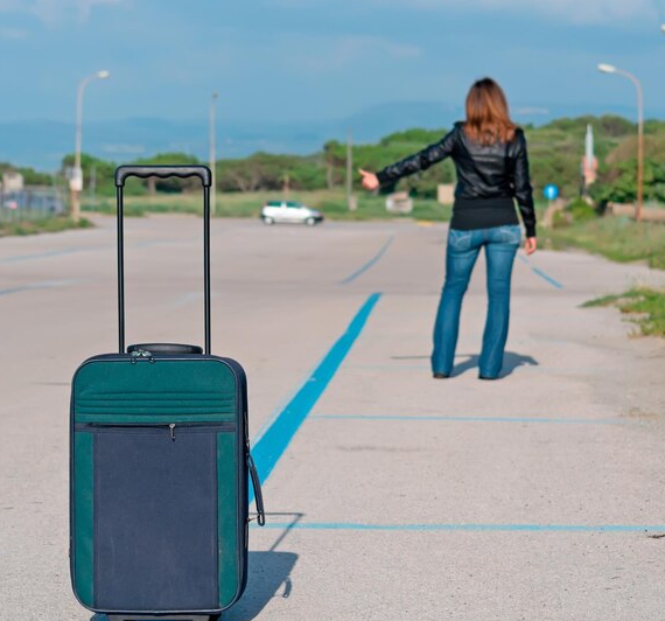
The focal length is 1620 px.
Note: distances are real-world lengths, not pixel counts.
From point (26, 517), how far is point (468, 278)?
5.81 metres

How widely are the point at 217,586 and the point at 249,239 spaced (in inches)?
1792

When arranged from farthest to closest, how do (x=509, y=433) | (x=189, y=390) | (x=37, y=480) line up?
1. (x=509, y=433)
2. (x=37, y=480)
3. (x=189, y=390)

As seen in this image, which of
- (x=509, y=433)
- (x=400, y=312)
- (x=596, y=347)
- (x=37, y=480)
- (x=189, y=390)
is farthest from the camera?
(x=400, y=312)

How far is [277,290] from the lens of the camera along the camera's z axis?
74.7ft

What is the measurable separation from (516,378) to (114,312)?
24.5ft

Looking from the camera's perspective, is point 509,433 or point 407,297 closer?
point 509,433

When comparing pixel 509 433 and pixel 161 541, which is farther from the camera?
pixel 509 433

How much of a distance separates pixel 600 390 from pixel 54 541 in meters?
5.60

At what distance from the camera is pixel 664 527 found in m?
6.34

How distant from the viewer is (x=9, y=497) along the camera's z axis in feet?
22.5

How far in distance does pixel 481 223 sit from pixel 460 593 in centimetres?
618

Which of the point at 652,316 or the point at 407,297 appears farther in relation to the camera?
the point at 407,297

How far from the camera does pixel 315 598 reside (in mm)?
5223

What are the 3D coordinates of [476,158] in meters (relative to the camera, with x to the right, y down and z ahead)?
(0.98, -1.04, 11.02)

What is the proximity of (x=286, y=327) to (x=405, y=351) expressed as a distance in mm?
2537

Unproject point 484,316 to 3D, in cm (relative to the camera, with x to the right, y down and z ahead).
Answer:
(162, 7, 1722)

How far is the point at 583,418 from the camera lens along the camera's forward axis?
31.0 feet

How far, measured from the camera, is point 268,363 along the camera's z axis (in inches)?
481

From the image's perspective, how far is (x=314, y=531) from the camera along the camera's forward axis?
6228mm

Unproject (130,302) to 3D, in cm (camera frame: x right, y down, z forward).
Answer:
(-241, -9, 1921)

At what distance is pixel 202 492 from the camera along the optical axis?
4.78 meters

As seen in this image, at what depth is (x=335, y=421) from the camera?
919cm
